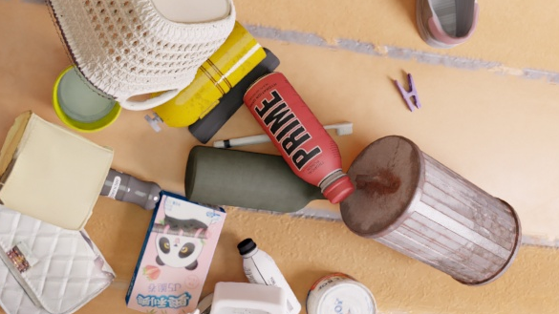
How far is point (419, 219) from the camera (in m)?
1.021
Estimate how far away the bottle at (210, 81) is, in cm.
109.0
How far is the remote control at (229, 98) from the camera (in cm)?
112.5
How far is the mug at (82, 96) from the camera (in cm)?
105.3
